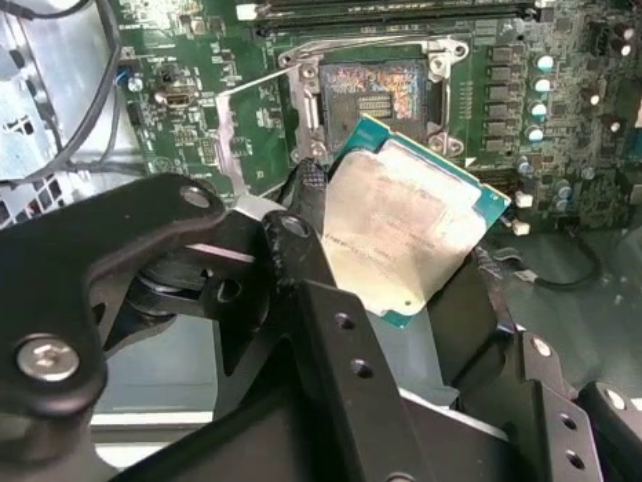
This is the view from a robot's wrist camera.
Point <285, 274> sits 10 centimetres from the camera.
The depth of point <94, 84> is 33 centimetres.
The depth of point <639, 335> is 26 centimetres.
The depth of point <37, 29> exceeds that of point <212, 478> by 26 centimetres.
From the viewpoint of this photo, point <46, 324> is 7 centimetres away.
Point <566, 391> sits 10 centimetres from the camera.
The real-world distance between point <566, 391> and point <212, 478> is approximately 8 centimetres.
